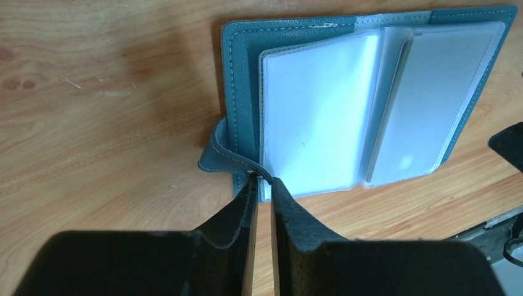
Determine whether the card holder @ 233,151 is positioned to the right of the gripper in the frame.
no
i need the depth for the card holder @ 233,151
13.3 cm
